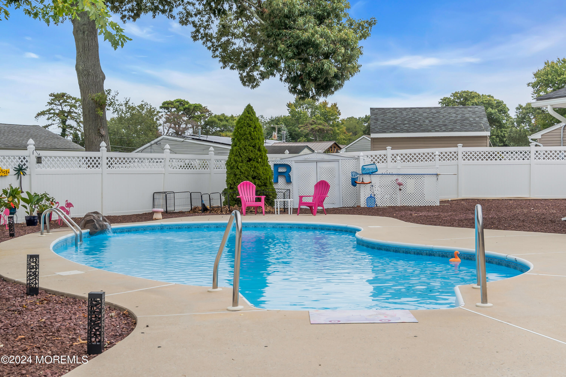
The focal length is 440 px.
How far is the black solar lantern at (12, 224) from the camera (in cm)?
771.1
